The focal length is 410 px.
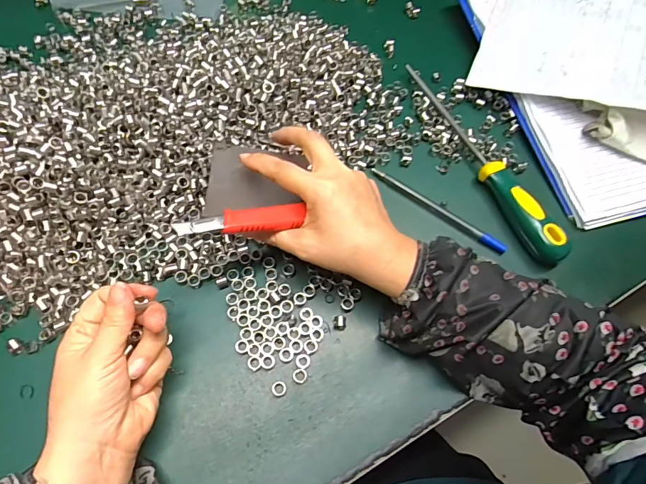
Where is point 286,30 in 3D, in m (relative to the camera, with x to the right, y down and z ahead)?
(-0.039, -0.228, 0.442)

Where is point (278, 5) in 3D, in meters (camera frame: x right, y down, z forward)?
(-0.054, -0.287, 0.498)

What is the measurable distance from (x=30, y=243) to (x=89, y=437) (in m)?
0.17

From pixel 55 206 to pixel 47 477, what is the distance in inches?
8.03

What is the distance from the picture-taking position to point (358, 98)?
1.439 ft

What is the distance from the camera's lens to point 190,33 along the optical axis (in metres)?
0.46

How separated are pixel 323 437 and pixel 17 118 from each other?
0.37 metres

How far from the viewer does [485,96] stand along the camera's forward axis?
18.02 inches

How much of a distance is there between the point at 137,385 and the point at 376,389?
0.571 feet

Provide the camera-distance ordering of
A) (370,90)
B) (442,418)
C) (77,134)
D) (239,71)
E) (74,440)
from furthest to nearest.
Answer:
(370,90) > (239,71) > (77,134) > (442,418) > (74,440)

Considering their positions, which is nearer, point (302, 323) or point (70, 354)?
point (70, 354)

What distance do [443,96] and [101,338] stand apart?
39.4 centimetres

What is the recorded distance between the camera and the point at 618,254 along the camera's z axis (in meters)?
0.39

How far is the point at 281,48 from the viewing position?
417 millimetres

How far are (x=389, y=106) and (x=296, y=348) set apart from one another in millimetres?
271

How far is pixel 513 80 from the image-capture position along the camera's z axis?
43.5 cm

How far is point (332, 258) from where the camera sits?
29.4 centimetres

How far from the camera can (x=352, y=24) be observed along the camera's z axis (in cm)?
50.4

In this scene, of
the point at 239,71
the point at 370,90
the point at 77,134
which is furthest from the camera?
the point at 370,90

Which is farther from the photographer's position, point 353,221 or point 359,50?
point 359,50

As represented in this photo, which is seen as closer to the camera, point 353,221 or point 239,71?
point 353,221

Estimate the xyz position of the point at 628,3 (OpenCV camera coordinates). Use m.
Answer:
(0.314, -0.246, 0.434)

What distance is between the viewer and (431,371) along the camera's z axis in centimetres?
32.8
